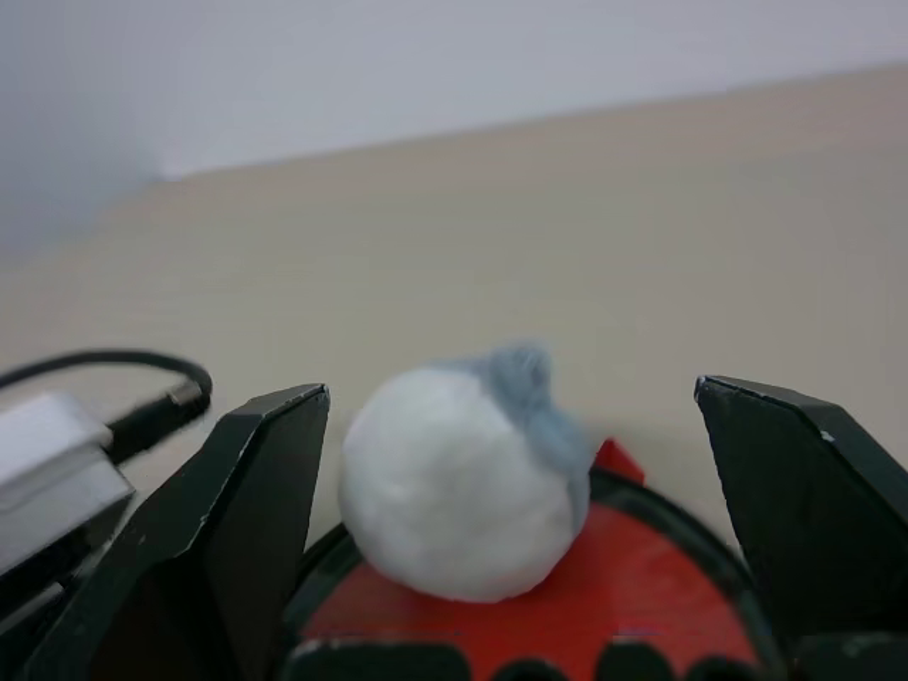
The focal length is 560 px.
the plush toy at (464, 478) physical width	74 millimeters
